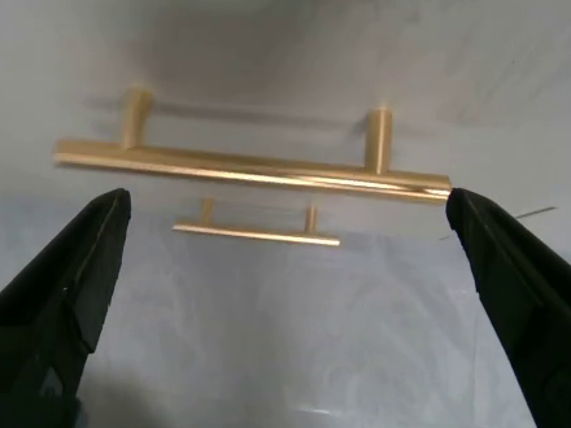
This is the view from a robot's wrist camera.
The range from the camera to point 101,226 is 10.7 cm.
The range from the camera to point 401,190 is 18.4 cm.
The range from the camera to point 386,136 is 19.0 cm.
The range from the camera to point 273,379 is 56.0 cm.
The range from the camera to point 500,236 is 10.9 cm.
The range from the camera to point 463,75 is 15.9 cm.
